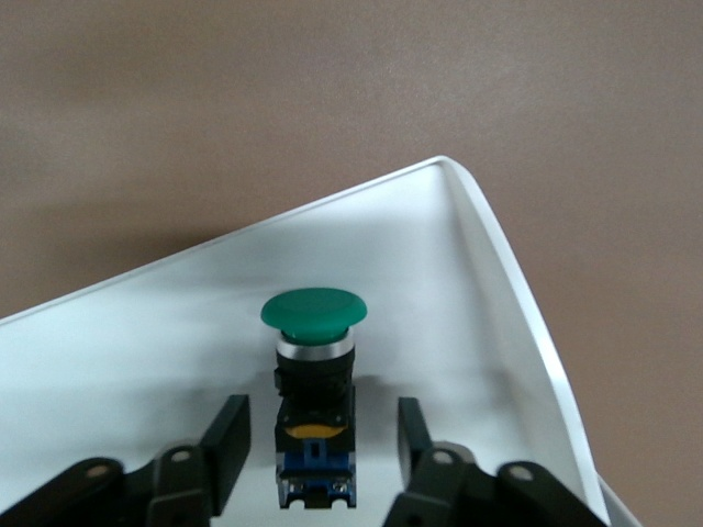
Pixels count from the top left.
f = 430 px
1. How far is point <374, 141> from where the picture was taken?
24.0 centimetres
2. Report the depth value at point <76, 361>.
21.2 centimetres
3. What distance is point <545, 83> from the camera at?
23.3 centimetres
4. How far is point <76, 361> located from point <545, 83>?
28.8 centimetres
